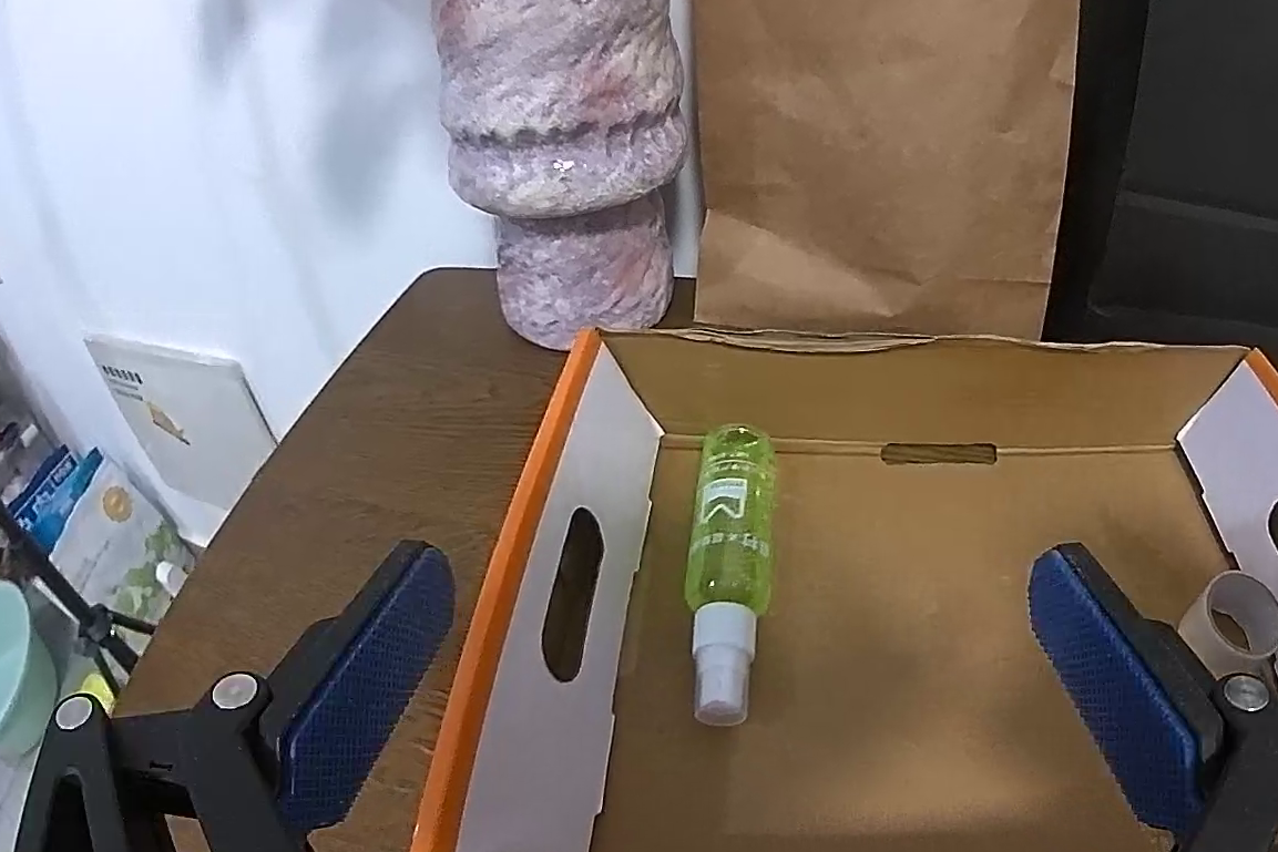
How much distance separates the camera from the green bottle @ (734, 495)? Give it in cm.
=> 25.8 centimetres
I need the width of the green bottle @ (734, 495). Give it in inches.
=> 1.2 inches
